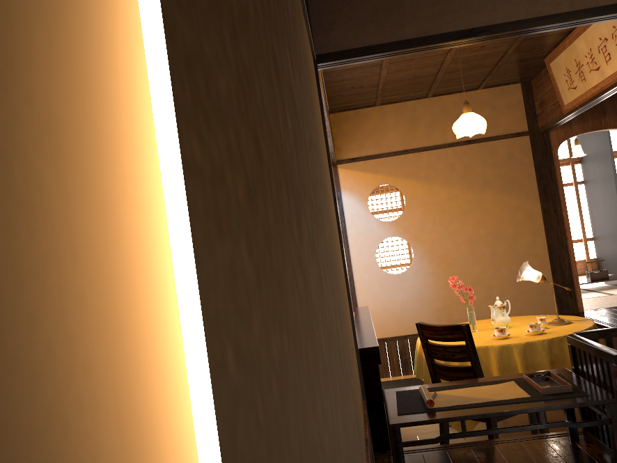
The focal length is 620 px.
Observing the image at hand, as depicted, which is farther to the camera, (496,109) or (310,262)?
(496,109)

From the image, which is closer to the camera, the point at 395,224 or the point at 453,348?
the point at 453,348

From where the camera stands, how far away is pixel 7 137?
0.23 meters

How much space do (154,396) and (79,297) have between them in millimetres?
107

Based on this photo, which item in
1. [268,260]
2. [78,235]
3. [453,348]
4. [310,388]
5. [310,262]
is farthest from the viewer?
[453,348]

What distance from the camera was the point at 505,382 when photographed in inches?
112

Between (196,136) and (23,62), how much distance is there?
3.0 inches

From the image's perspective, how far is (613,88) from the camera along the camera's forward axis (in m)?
4.92

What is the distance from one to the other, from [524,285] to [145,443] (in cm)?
697

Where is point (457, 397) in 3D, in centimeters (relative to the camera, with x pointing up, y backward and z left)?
(-72, -272, -65)

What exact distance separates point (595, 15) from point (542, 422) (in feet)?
6.44

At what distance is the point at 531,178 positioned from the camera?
270 inches

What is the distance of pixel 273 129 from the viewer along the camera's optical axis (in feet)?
1.98

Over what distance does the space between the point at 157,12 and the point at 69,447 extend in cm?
337

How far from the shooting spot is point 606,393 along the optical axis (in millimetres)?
2499

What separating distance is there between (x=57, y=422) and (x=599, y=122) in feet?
24.5

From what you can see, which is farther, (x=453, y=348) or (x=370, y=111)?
(x=370, y=111)

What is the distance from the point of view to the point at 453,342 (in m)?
4.57

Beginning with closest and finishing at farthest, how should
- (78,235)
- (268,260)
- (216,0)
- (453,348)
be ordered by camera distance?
1. (78,235)
2. (216,0)
3. (268,260)
4. (453,348)

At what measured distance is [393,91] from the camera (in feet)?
21.2

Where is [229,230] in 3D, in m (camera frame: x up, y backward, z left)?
(0.00, -0.31, 0.04)

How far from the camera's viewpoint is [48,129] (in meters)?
0.27

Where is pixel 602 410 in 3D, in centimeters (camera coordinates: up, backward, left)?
(-73, -255, -119)
